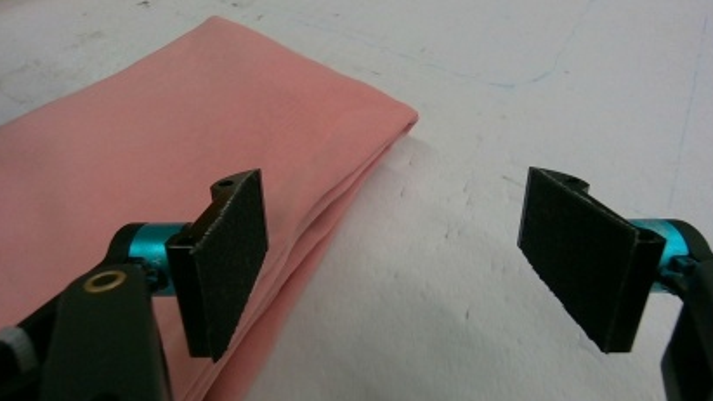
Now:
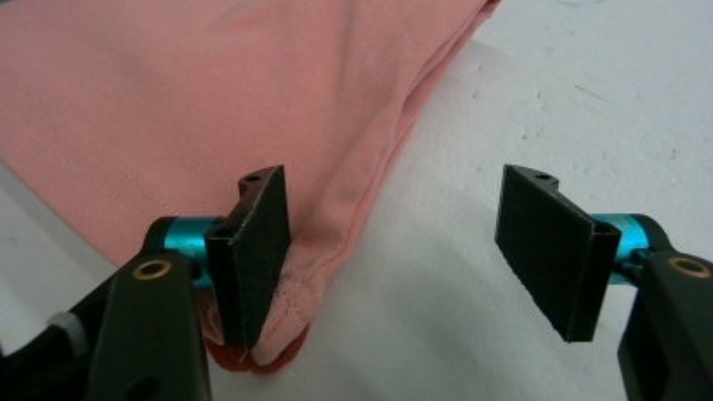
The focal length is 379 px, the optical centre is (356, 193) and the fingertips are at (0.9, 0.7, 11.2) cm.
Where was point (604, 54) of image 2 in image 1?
[534, 138]
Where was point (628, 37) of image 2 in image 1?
[560, 117]
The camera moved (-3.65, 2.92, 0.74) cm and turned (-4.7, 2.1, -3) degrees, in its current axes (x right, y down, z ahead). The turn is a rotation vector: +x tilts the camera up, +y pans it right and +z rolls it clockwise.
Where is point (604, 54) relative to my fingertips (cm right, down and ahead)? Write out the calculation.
Match in image 1: (534, 138)
Lens distortion: small
Without the rotation = (534, 138) rotated by (4.7, -2.1, 3) degrees = (523, 116)
Disparity in x = 523 − 604 = -81 px
Pixels from centre = 523 − 356 = 167 px
Depth = (focal length × move right − pixels from centre × move ahead) / disparity = (379 × (-3.65) − 167 × 0.74) / (-81) = (-1383.35 − 123.58) / (-81) = -1506.93 / (-81) = 18.6 cm
Right of the camera = (x − centre x) × depth / focal length = (604 − 356) × 18.6 / 379 = 12.2 cm
Down from the camera = (y − centre y) × depth / focal length = (54 − 193) × 18.6 / 379 = -6.8 cm
From the fingertips = (right, down, depth) − fingertips = (12.2, -6.8, 18.6) − (0.9, 0.7, 11.2) = (11.3, -7.5, 7.4) cm
Would the fingertips close on that exact spot? no
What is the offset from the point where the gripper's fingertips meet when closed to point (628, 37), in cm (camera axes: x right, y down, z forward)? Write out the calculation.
Match in image 1: (560, 117)
Lens distortion: small
Without the rotation = (560, 117) rotated by (4.7, -2.1, 3) degrees = (551, 96)
Disparity in x = 551 − 628 = -77 px
Pixels from centre = 551 − 356 = 195 px
Depth = (focal length × move right − pixels from centre × move ahead) / disparity = (379 × (-3.65) − 195 × 0.74) / (-77) = (-1383.35 − 144.3) / (-77) = -1527.65 / (-77) = 19.8 cm
Right of the camera ≈ 14.4 cm
Down from the camera ≈ -8.2 cm
From the fingertips = (right, down, depth) − fingertips = (14.4, -8.2, 19.8) − (0.9, 0.7, 11.2) = (13.5, -8.9, 8.6) cm
Would the fingertips close on that exact spot? no
